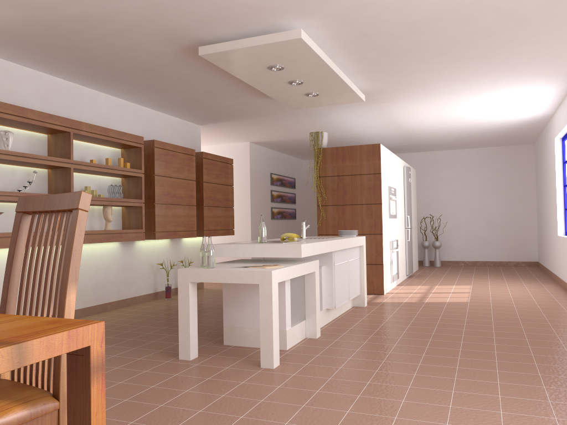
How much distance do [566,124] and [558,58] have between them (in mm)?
1790

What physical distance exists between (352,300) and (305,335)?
1.61 m

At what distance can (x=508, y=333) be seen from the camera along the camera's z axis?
4.10 meters

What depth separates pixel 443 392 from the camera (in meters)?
2.72

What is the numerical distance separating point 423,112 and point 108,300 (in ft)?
15.9

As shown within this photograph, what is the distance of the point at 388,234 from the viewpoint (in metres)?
6.86

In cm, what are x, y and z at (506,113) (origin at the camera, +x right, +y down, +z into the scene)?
(322, -144, 709)

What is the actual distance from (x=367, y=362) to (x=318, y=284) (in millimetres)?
958

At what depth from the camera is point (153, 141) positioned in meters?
5.89

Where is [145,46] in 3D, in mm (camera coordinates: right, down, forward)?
(-1184, -1422, 4209)

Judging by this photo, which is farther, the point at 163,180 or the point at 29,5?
the point at 163,180

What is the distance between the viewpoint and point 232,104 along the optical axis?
20.5ft

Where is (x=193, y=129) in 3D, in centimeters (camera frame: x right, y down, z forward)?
(-135, -125, 737)

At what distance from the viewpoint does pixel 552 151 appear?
294 inches

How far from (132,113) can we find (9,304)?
489 centimetres

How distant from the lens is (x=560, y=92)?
5.98 m

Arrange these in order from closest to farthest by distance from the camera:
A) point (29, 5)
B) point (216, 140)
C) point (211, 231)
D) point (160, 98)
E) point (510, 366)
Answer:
point (510, 366) → point (29, 5) → point (160, 98) → point (211, 231) → point (216, 140)

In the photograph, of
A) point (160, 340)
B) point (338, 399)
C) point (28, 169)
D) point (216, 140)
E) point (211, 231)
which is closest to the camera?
point (338, 399)

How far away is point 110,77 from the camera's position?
504 cm

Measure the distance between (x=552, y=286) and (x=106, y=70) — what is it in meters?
6.39

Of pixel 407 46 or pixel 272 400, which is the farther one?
pixel 407 46

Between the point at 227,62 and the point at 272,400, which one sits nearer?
the point at 272,400

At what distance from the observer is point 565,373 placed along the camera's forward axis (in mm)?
3023
